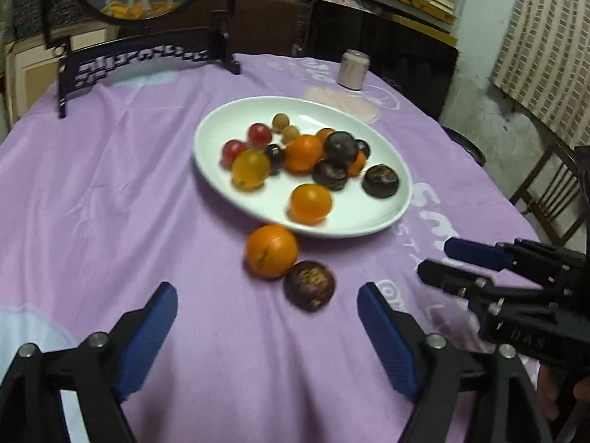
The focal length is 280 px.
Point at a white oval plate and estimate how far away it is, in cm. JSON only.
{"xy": [395, 213], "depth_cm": 25.0}
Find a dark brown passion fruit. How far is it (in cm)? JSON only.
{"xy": [309, 285], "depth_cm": 19.9}
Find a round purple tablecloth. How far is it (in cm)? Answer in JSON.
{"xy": [87, 195], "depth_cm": 24.3}
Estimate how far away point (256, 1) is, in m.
0.959
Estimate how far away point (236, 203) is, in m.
0.225
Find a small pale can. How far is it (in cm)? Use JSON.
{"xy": [350, 68], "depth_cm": 54.9}
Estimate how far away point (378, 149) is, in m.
0.350
